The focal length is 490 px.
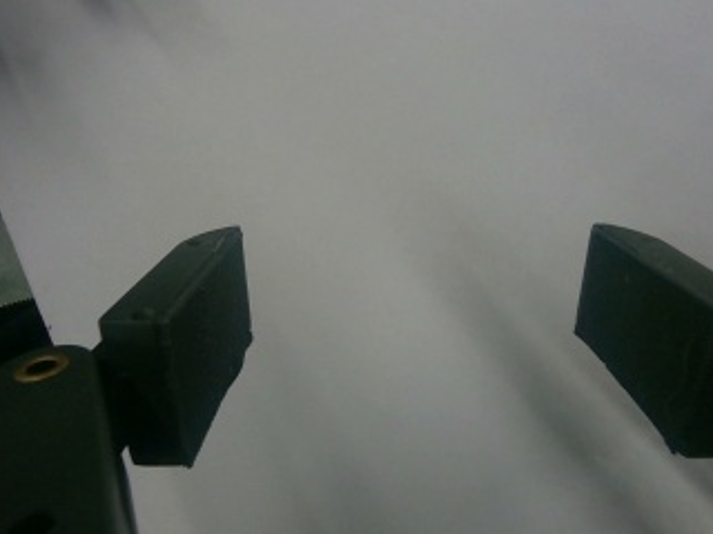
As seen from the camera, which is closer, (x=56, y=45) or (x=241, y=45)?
(x=241, y=45)

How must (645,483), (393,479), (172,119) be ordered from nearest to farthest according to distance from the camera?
(645,483) → (393,479) → (172,119)

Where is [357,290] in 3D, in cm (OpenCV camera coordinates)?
(0.1, 0.8, 17.3)

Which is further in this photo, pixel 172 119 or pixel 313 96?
pixel 172 119

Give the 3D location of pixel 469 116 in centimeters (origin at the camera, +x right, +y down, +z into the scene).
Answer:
(4.3, -5.8, 18.3)

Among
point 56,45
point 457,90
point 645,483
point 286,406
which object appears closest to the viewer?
point 645,483

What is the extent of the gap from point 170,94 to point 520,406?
0.216 meters

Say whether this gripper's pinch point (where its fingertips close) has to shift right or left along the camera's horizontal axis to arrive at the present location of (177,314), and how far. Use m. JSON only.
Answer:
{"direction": "left", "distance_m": 0.041}

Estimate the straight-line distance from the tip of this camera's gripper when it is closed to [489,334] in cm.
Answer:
5.1

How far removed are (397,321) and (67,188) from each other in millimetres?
184

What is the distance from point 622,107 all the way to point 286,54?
0.148 meters

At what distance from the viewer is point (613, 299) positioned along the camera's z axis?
0.297 feet

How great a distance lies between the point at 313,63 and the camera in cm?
22.0

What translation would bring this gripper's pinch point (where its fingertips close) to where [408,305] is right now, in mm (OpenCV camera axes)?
(4, 7, 52)

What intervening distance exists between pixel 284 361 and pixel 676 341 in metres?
0.125

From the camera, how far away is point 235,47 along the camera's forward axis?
24.1 centimetres

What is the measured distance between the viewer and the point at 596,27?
180 mm

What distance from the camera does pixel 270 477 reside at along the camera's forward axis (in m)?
0.159

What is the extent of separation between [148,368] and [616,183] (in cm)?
14.9

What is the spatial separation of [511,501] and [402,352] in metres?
0.054

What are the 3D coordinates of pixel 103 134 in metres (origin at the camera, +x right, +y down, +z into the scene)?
(-0.127, -0.067, 0.250)

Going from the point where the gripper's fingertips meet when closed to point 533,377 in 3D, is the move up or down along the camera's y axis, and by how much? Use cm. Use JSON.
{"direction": "down", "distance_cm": 2.7}

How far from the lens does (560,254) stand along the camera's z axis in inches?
6.03

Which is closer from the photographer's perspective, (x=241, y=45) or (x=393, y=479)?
(x=393, y=479)

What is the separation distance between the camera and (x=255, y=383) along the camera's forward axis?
0.566ft

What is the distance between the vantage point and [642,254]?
8.4 centimetres

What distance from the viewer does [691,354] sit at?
2.82 inches
